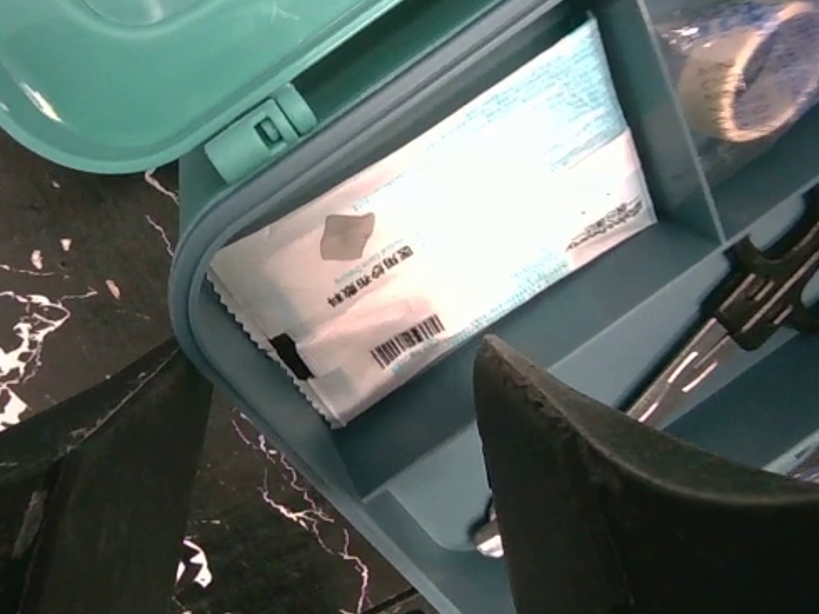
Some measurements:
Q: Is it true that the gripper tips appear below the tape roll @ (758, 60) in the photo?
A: Yep.
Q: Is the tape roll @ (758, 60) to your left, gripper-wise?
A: Nope.
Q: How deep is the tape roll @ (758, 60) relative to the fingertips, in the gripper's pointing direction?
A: Roughly 40 millimeters.
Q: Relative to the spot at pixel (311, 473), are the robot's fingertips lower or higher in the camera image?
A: Higher.
